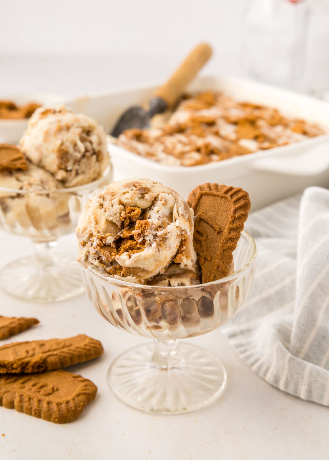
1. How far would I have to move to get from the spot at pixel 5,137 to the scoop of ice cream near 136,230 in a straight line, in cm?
41.2 cm.
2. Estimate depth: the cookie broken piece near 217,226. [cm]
36.4 cm.
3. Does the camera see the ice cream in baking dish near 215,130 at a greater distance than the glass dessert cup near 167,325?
Yep.
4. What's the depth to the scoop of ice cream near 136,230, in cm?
35.1 cm.
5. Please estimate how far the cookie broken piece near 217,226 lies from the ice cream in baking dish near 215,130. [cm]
30.0 cm.
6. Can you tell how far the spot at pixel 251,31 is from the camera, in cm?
87.8 cm.
